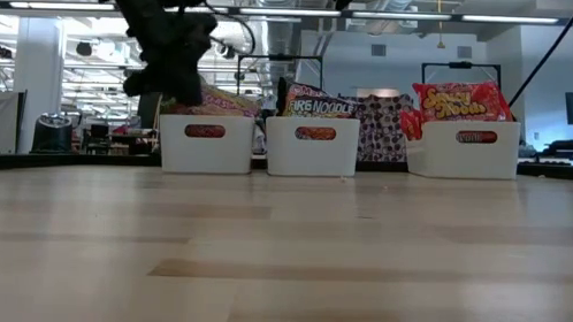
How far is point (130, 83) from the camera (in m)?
0.559
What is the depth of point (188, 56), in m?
0.532
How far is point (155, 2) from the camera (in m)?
0.543
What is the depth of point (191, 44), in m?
0.530
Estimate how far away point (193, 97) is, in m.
0.529
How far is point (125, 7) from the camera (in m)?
0.530
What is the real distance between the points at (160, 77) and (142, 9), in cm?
9.7
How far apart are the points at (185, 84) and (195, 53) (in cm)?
4.8
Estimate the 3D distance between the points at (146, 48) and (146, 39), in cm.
1.3
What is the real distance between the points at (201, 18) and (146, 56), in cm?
10.6
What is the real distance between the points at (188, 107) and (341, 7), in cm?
29.4
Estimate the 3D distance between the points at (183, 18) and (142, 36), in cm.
8.9
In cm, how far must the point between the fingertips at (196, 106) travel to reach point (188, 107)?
1.2
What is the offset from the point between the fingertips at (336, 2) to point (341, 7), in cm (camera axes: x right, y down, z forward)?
0.6, 1.2, -1.6
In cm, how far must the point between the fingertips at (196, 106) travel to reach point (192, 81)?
3.7
